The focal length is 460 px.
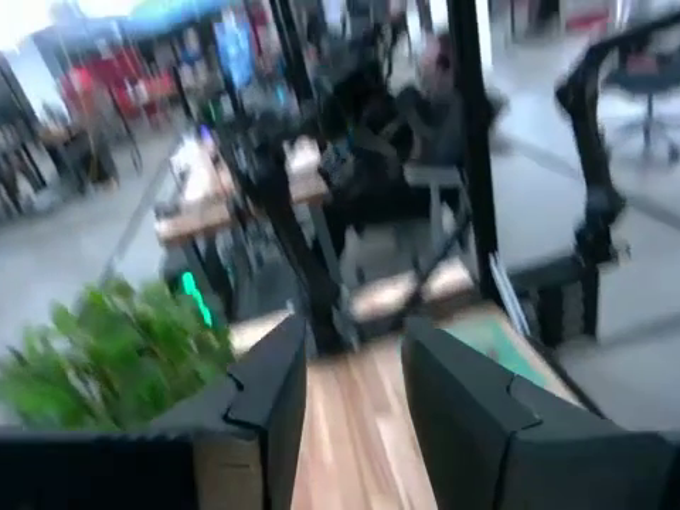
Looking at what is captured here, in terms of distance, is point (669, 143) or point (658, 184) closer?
point (658, 184)

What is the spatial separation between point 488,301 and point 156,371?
0.75m

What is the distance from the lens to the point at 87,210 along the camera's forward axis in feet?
17.99

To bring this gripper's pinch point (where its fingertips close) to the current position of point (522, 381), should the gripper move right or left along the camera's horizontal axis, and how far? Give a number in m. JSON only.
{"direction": "right", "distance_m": 0.023}

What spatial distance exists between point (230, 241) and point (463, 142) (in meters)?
2.46

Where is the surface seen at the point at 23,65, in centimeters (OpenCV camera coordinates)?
(-365.5, -218.3, 510.2)

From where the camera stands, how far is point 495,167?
3.74 meters

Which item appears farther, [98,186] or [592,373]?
[98,186]

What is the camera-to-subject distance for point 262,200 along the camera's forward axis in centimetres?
80.5

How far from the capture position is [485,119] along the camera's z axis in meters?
0.80

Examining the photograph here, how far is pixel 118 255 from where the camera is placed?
4127 millimetres

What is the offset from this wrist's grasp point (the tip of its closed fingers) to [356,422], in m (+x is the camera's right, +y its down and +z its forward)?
(0.023, 0.278, 0.703)

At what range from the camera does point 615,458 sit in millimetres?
43

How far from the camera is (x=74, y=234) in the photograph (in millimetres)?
4926

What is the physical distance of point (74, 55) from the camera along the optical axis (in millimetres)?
5167

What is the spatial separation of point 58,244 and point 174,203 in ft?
11.38

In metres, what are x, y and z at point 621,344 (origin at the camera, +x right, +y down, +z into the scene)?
(1.160, 0.372, 1.927)

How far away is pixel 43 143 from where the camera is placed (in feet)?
18.05

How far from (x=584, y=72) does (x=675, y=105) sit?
3965mm

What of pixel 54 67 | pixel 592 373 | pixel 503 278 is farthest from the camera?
pixel 54 67

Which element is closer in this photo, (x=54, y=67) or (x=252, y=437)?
(x=252, y=437)

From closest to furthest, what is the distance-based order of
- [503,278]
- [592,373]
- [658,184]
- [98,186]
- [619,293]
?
[503,278]
[592,373]
[619,293]
[658,184]
[98,186]

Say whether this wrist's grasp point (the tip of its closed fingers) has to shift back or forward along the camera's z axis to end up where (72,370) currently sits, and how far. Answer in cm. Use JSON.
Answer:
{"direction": "forward", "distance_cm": 28.2}

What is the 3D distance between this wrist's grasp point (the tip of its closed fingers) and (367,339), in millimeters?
906

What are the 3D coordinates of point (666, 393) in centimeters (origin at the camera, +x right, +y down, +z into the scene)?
(118.0, 50.1, 169.0)

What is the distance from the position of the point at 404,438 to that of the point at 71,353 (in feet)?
1.80

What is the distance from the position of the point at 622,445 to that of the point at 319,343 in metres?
0.95
